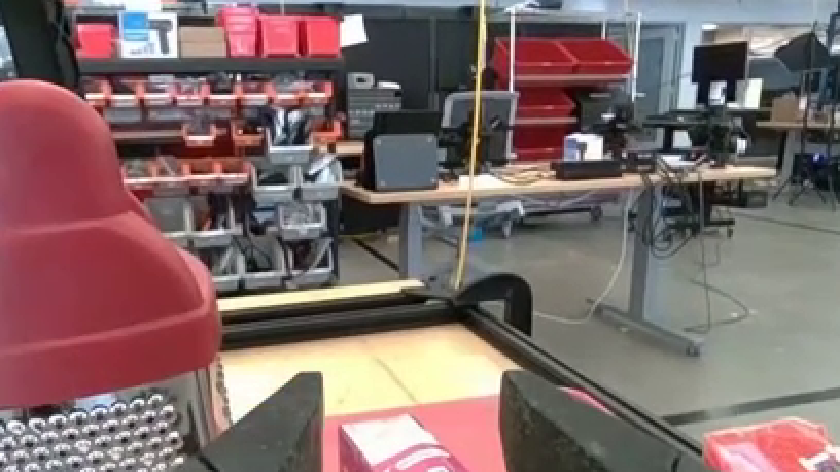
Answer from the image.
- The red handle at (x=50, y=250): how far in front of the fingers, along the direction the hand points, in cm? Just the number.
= 4.3
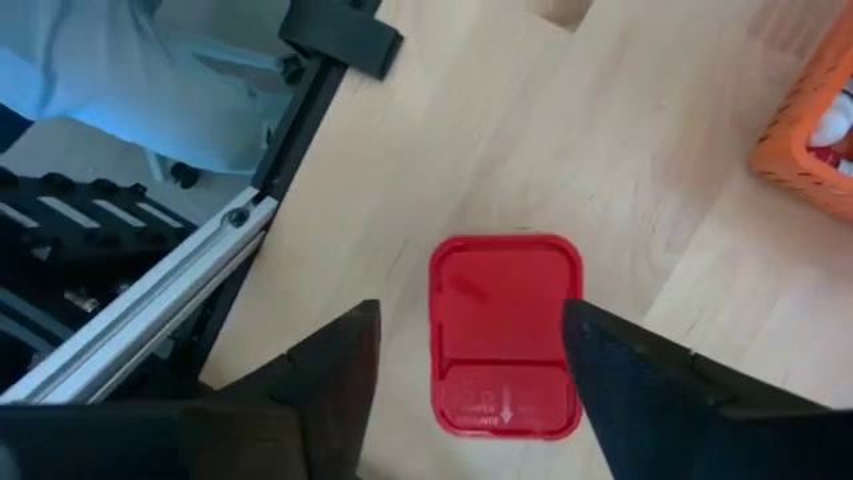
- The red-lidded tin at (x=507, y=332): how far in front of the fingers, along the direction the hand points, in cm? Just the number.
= 1.7
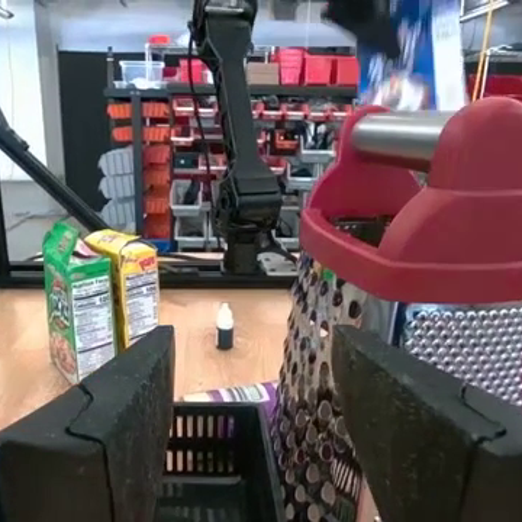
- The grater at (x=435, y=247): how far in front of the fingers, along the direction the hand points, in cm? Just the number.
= 6.0
